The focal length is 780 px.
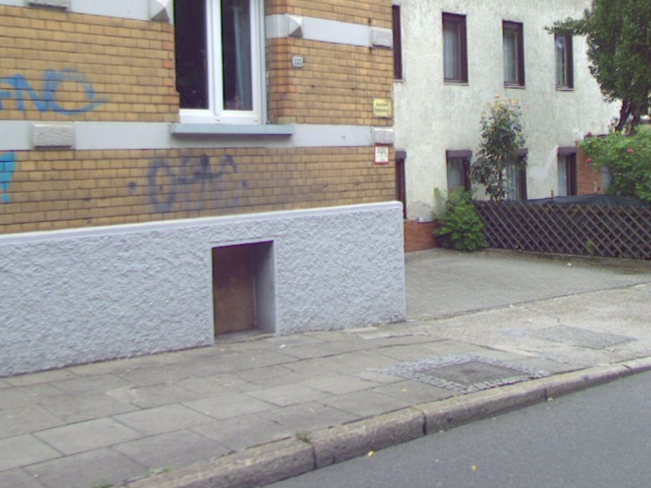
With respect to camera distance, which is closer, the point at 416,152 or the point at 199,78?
the point at 199,78

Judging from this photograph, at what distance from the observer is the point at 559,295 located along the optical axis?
1091 cm

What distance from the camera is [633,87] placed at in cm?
1586

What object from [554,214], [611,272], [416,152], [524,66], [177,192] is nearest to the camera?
[177,192]

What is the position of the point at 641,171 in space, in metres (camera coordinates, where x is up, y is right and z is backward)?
(1.29, 5.77, -14.55)

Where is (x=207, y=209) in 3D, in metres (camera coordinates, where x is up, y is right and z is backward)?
(0.31, -1.09, -7.19)

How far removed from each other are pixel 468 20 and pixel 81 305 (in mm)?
13918

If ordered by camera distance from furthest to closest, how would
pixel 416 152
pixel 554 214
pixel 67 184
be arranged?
pixel 416 152
pixel 554 214
pixel 67 184

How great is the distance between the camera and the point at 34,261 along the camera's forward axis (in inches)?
237

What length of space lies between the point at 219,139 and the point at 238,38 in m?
1.32

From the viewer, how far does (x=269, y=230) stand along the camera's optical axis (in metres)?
7.63

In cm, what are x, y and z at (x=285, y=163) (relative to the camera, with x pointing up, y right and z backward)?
(78, -40, -780)

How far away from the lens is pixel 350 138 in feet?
27.8

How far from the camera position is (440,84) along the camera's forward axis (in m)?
17.4

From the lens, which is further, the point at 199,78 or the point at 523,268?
the point at 523,268

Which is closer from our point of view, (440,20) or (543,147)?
(440,20)

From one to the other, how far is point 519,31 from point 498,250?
241 inches

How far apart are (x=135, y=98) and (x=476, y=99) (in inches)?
509

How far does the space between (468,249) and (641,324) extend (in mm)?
7842

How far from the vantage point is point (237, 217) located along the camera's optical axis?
7.35 m

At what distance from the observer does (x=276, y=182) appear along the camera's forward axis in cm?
776

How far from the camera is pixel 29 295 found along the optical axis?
6007mm

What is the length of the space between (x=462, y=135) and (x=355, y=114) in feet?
33.0
